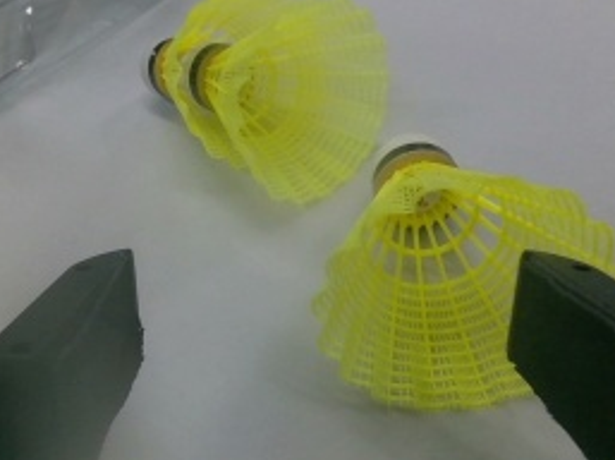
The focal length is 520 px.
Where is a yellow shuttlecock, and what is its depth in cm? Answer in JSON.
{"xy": [412, 303], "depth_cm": 14.9}
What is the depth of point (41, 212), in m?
0.206
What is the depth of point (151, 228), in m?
0.190
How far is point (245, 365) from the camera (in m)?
0.149
